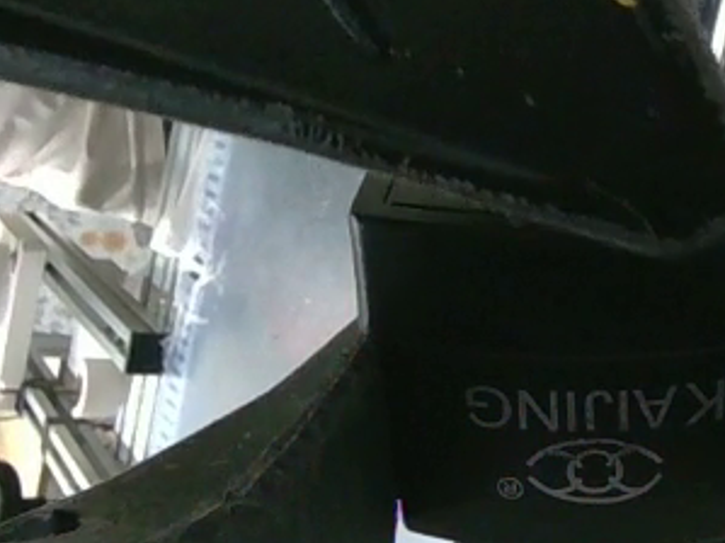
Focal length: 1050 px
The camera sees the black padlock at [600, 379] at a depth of 12 cm.
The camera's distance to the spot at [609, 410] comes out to 12 cm.
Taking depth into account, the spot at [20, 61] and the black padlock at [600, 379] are 7 cm apart.
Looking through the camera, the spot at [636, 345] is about 11 cm away.
